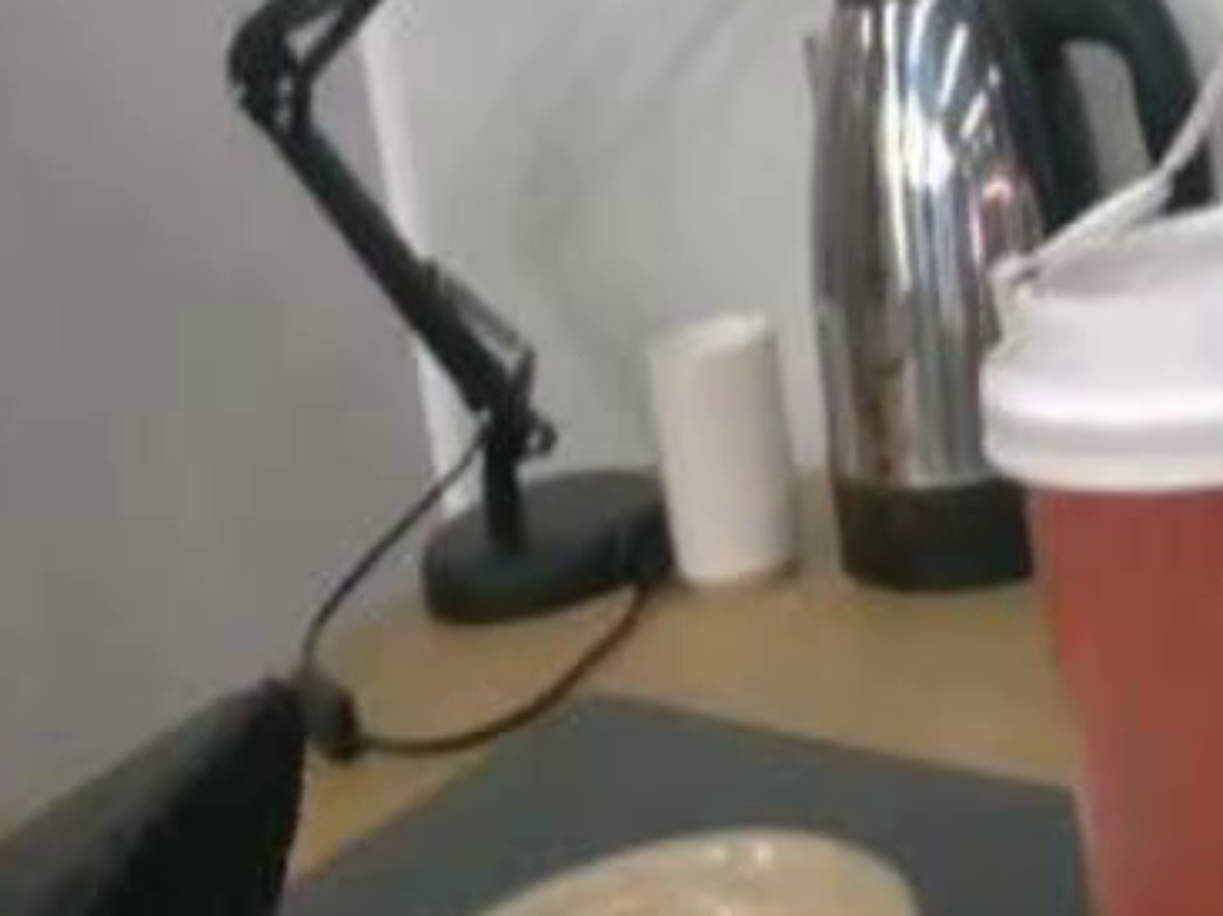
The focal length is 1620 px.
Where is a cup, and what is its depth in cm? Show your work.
Pixel: (723, 449)
Edge pixels: (661, 461), (786, 441)
Apparent span = √((786 − 661)² + (461 − 441)²) = 127 px
Real span ≈ 6.5 cm
Distance = focal length × real span ÷ apparent span = 1620 × 6.5 ÷ 127 = 82.9 cm
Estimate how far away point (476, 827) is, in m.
0.669
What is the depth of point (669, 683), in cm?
76.5
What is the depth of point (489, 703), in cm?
79.0
